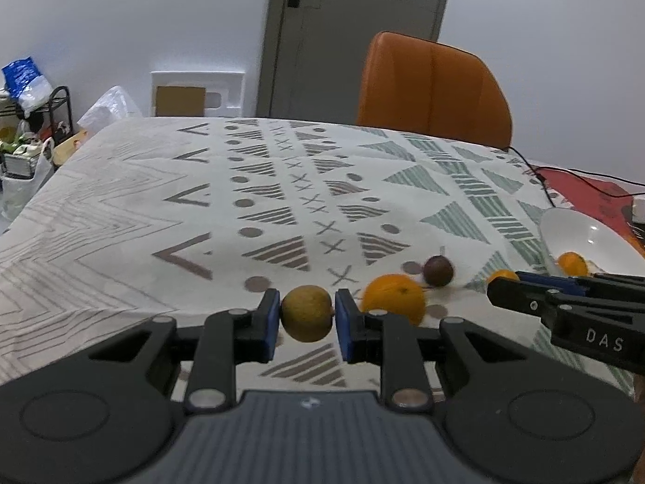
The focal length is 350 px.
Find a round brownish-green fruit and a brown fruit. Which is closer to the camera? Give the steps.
Round brownish-green fruit: pixel (306, 306), depth ≈ 13.1 cm
Brown fruit: pixel (438, 270), depth ≈ 25.1 cm
Comparison: 13.1 < 25.1
Answer: round brownish-green fruit
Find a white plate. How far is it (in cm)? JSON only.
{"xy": [565, 228], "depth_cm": 32.4}
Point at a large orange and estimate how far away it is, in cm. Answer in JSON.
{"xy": [394, 293], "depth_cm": 20.8}
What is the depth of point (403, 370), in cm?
7.0
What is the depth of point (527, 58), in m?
1.01
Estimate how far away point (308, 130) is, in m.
0.48
